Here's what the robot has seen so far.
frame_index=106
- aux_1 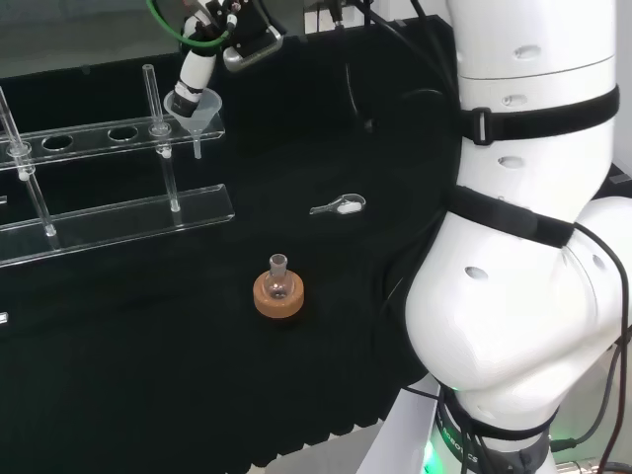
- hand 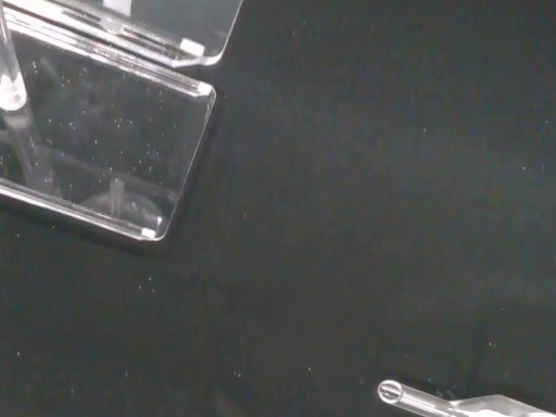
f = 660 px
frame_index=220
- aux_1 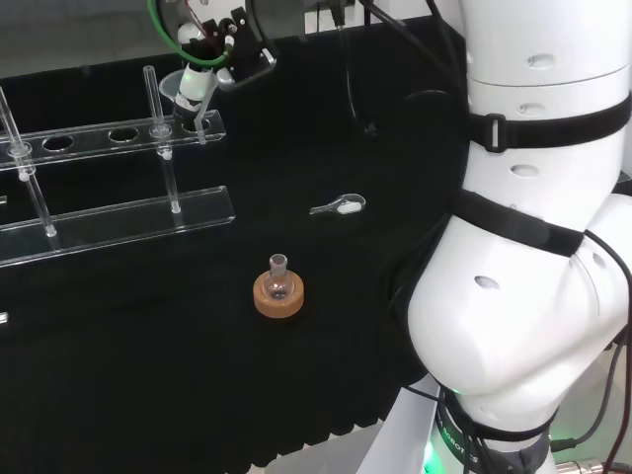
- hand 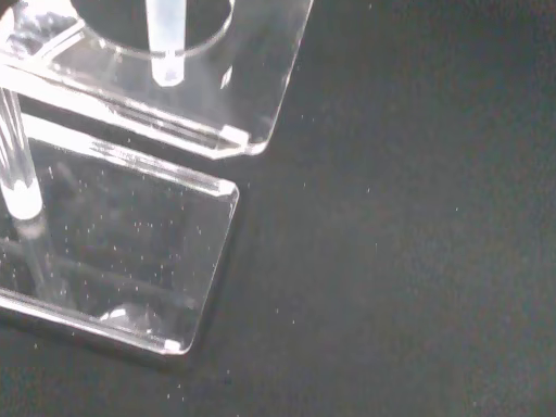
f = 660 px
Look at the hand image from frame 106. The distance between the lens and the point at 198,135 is thirty-seven centimetres.
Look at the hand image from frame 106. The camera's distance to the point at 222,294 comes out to thirty-five centimetres.
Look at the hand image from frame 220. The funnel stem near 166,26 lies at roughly eighteen centimetres from the camera.
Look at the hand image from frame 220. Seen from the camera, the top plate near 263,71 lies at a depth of eighteen centimetres.
